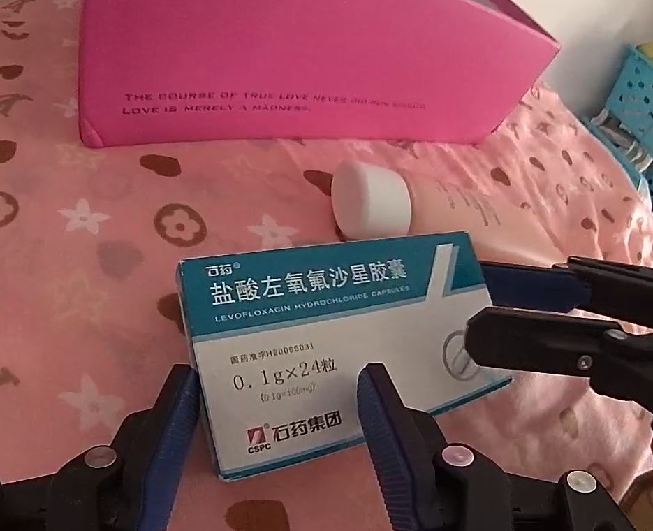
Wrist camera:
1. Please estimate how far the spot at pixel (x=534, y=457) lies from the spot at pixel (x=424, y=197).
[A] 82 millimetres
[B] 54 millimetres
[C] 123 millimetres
C
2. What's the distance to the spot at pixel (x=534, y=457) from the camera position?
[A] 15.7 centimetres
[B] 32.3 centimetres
A
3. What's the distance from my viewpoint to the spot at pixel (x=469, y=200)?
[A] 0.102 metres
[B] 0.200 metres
B
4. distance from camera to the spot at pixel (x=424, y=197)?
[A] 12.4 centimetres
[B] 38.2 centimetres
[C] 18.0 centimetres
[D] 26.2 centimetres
C
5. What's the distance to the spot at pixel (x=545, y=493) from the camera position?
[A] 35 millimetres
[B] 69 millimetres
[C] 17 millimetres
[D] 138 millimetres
B
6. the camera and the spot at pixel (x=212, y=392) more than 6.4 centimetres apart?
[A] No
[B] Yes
B
